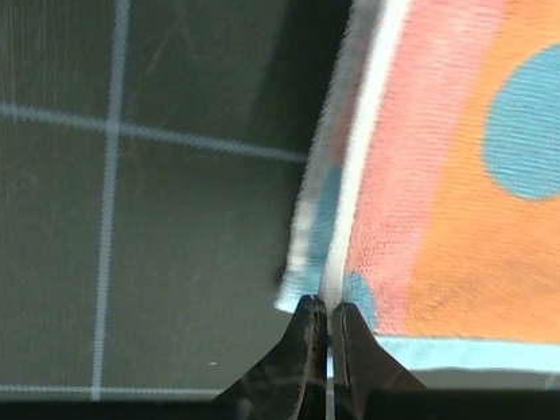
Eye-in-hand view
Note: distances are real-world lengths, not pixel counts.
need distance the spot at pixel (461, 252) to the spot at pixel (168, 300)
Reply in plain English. The direct distance between the spot at pixel (461, 252) and the spot at pixel (168, 300) works out to 3.9 inches.
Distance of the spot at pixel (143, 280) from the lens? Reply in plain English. In this image, the depth of the spot at pixel (143, 280) is roughly 7.0 inches.
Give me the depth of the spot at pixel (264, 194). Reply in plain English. In this image, the depth of the spot at pixel (264, 194) is roughly 6.5 inches.
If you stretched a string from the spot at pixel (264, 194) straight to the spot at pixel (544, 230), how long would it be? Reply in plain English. The 3D distance between the spot at pixel (264, 194) and the spot at pixel (544, 230) comes to 3.4 inches.
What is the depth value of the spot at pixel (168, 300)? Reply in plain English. From the viewpoint of this photo, the spot at pixel (168, 300) is 7.2 inches away.
